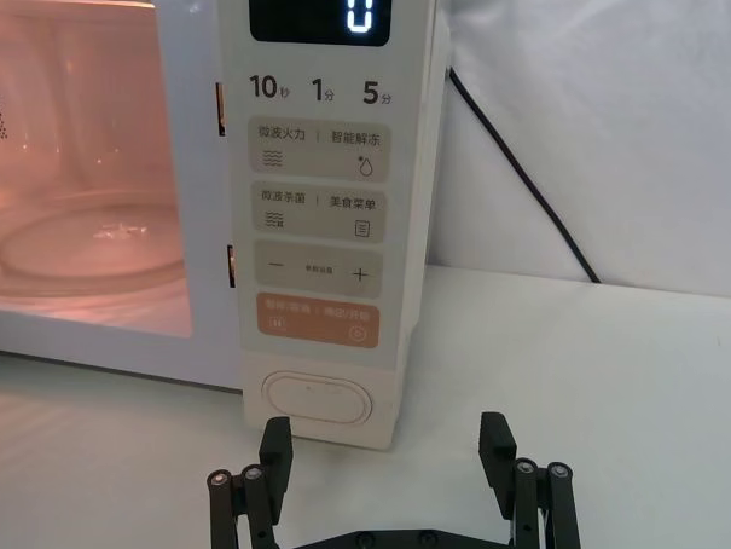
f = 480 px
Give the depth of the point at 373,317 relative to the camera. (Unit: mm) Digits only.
214
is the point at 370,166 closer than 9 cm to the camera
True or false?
false
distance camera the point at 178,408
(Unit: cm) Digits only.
28.7
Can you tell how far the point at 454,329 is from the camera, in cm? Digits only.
38.8
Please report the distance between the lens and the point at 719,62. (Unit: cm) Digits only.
37.6
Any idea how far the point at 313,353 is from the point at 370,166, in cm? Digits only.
9.4
